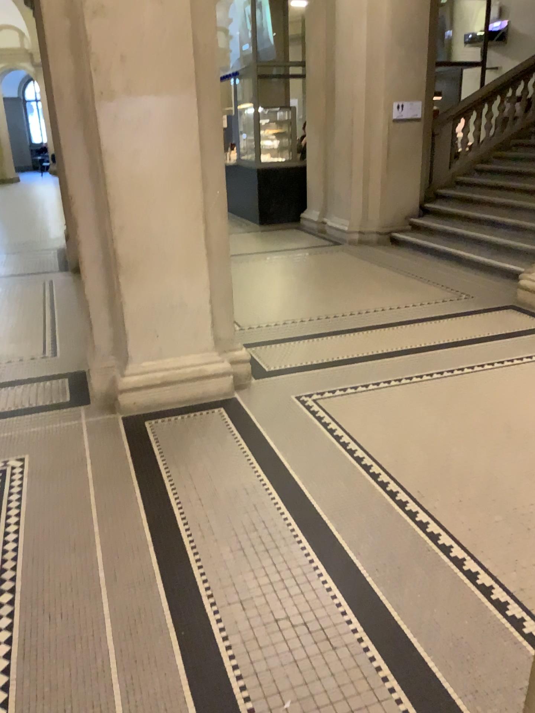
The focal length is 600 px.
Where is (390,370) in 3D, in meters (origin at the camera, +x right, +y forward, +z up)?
(0.82, 3.96, -0.14)

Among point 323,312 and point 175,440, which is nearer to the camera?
point 175,440

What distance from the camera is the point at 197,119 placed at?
3.22 metres

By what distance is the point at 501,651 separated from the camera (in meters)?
1.84

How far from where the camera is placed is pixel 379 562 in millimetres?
2238

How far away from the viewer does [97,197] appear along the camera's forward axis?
3.31 metres

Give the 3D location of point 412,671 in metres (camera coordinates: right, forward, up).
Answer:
(0.44, 1.80, -0.97)

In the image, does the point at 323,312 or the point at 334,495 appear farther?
the point at 323,312

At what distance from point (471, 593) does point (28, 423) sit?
2.52 meters

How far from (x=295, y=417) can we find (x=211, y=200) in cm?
133

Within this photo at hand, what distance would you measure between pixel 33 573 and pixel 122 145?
2.15 meters

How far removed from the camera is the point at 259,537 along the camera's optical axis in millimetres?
2414

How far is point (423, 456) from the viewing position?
293cm

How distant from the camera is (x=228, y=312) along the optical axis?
12.7 feet

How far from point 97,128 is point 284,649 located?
8.57 feet

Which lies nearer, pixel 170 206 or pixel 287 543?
pixel 287 543

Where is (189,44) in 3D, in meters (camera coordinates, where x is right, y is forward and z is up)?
(-0.40, 3.09, 1.58)

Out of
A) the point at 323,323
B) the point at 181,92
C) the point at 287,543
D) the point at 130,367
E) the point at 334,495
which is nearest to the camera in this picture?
the point at 287,543

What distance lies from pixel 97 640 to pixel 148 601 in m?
0.21

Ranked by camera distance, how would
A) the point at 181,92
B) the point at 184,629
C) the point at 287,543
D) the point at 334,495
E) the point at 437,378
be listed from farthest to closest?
the point at 437,378, the point at 181,92, the point at 334,495, the point at 287,543, the point at 184,629

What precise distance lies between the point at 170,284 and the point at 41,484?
1307 millimetres

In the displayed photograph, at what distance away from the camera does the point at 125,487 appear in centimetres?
278

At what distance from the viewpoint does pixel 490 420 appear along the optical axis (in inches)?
129
